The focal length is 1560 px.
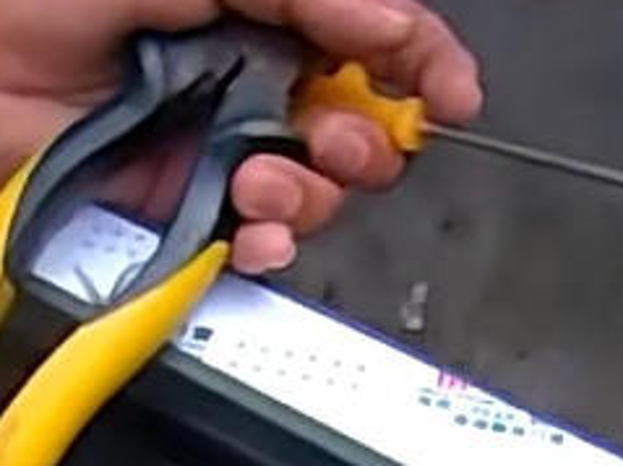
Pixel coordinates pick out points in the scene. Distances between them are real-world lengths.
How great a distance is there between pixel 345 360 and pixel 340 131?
0.07m

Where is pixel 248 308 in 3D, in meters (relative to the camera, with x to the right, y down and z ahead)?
(-0.017, 0.020, 0.418)

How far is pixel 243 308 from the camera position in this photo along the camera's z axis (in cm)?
41.8

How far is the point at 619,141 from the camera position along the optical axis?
2199 millimetres

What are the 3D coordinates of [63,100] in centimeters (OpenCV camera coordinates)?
(-6.7, -3.6, 43.0)

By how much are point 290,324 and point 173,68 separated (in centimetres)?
7.5

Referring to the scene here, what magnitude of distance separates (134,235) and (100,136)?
0.04 metres

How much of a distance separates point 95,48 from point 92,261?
0.06m

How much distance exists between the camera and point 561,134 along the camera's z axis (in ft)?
7.29

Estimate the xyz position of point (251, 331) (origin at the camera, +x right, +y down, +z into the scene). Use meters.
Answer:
(-0.016, 0.026, 0.411)

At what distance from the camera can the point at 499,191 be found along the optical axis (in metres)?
2.11

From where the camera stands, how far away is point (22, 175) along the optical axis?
40.9 centimetres

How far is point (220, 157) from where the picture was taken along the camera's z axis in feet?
1.34

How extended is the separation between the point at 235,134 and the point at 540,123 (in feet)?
6.12

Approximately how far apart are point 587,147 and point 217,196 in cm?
184.5

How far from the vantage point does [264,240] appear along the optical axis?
1.349 ft

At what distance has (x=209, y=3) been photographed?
1.373 ft

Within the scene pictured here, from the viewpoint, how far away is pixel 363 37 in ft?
1.38
